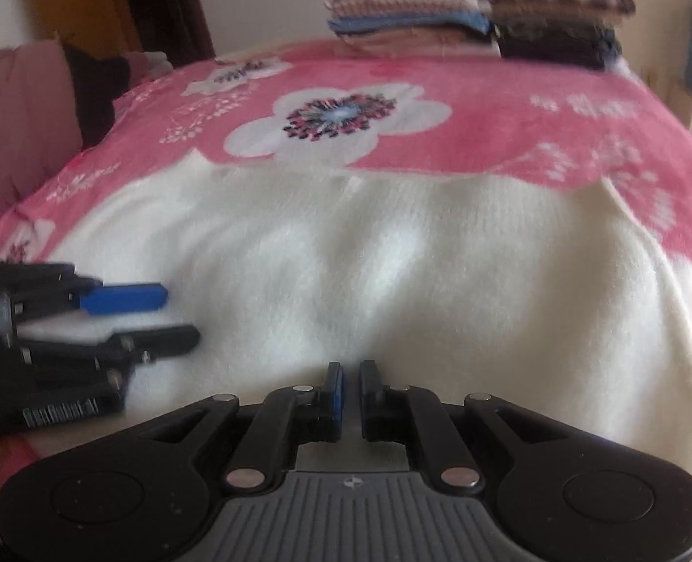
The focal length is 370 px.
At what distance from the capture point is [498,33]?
49.0 cm

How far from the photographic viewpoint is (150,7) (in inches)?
66.86

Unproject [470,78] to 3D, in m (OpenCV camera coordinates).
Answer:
(0.174, -0.286, 0.441)

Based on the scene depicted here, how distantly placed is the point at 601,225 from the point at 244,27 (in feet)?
6.545

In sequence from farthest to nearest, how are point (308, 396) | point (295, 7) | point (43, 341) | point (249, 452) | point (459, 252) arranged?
point (295, 7) > point (459, 252) > point (43, 341) > point (308, 396) > point (249, 452)

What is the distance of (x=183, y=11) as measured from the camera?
5.120 ft

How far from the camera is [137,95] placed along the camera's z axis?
31.25 inches

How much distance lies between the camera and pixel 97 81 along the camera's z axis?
22.65 inches

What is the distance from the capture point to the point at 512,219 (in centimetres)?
18.6

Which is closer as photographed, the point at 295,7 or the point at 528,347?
the point at 528,347

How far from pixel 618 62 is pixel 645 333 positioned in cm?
70.9

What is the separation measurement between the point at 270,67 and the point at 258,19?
1.271m

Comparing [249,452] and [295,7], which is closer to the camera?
[249,452]

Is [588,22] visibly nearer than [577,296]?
No

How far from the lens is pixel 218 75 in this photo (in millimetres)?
687

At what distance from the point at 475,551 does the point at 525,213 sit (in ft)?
0.616

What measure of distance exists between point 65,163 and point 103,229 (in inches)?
19.24

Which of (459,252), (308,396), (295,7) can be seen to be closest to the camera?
(308,396)

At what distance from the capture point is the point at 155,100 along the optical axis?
2.262ft

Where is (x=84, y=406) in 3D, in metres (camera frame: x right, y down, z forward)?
(-0.102, 0.048, 0.110)

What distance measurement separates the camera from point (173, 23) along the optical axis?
174.2 centimetres

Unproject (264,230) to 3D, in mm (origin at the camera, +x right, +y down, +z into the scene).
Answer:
(-50, -31, 223)

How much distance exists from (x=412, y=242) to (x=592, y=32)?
598 millimetres
